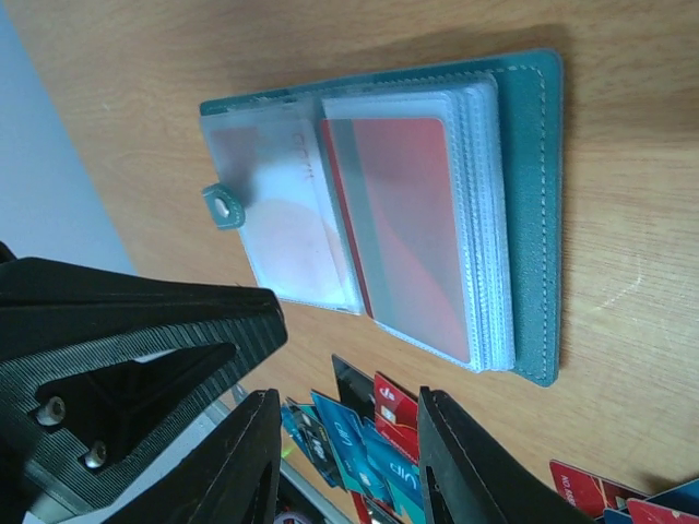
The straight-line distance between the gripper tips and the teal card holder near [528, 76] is 0.09 m.
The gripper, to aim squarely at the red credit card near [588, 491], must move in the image down.
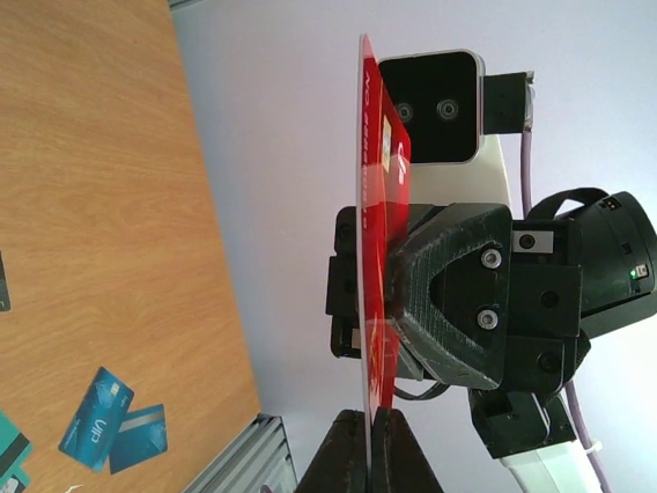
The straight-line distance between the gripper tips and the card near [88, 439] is 0.43 m.
